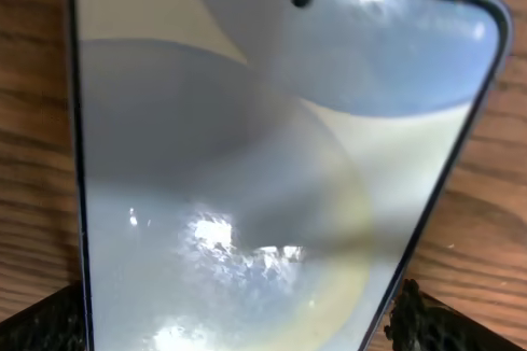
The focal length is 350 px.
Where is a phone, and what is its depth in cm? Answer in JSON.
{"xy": [276, 101], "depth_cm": 6.7}
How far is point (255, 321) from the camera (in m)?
0.090
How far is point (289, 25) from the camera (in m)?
0.062
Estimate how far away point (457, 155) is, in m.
0.077
